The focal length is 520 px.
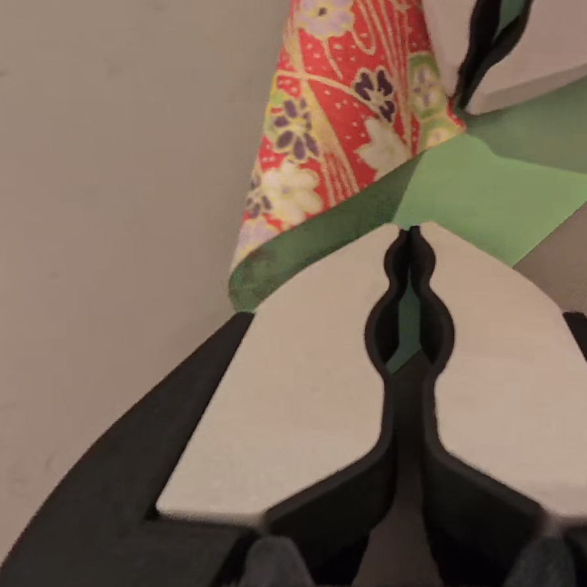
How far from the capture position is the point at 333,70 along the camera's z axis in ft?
0.401

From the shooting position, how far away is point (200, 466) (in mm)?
74

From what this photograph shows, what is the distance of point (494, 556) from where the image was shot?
0.227 feet

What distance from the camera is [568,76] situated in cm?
10.5

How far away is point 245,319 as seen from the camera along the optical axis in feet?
0.323

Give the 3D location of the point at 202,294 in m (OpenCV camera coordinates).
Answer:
(-0.023, 0.000, 0.159)

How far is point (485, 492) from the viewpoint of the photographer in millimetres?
63

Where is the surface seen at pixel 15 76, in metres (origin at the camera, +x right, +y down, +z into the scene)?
(-0.083, -0.069, 0.187)

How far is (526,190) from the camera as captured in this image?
133 mm

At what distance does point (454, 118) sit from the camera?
139mm

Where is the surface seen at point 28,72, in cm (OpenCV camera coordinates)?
(-7.9, -7.1, 18.6)

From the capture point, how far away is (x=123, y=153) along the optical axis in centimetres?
17.2
